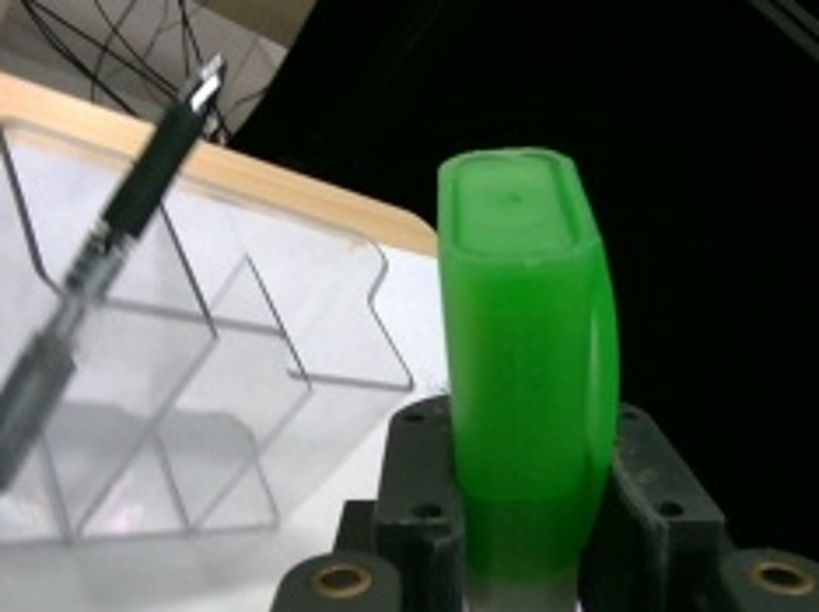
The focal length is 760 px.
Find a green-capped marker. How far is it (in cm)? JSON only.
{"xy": [526, 281], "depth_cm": 7.6}
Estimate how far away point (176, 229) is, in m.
0.230
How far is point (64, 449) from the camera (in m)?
0.197
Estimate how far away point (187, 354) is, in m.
0.189
